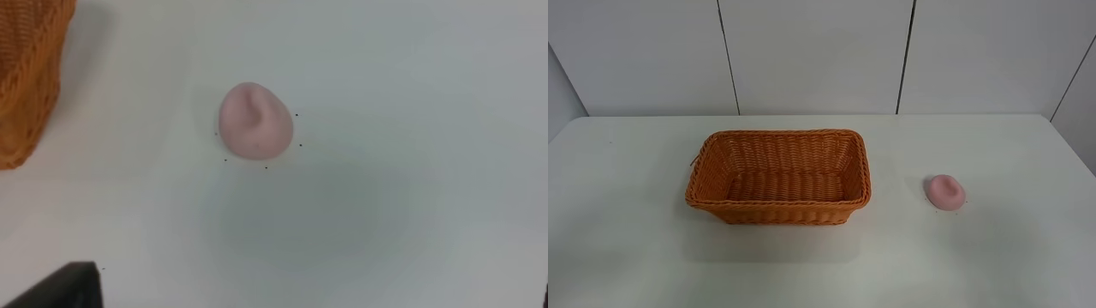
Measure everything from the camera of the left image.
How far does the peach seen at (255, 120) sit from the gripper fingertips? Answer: about 369 mm
